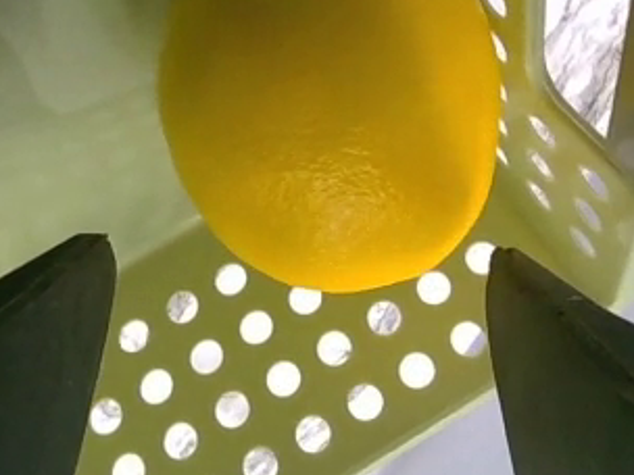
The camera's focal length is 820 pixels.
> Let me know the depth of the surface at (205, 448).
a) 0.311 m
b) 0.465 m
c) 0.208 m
c
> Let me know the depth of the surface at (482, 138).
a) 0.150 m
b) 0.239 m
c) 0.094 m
a
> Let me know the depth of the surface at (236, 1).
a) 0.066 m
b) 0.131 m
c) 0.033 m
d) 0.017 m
b
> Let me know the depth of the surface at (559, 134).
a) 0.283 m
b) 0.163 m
b
